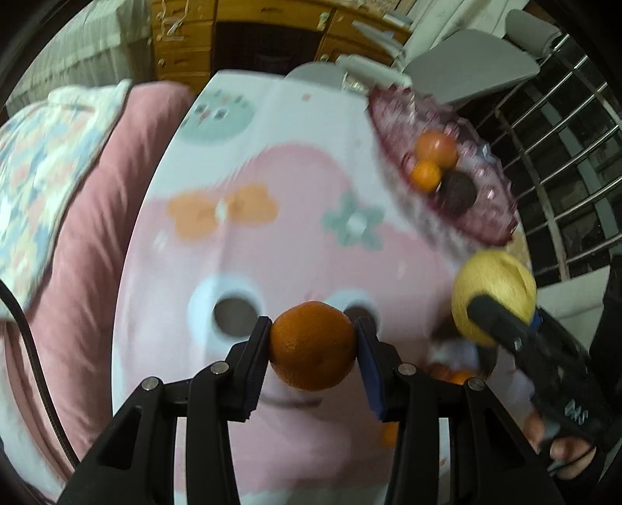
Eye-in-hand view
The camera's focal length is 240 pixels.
- So how far away from us is the surface at <419, 295> in this picture (centimetres)? Number only.
= 23.8
- what is distance between the surface at <233, 188> and the surface at <380, 209>
Report lengths in centimetres. Number only.
= 16.1
- What's the z-distance of the surface at <380, 209> from the camera (centimetres)? Number only.
= 25.9
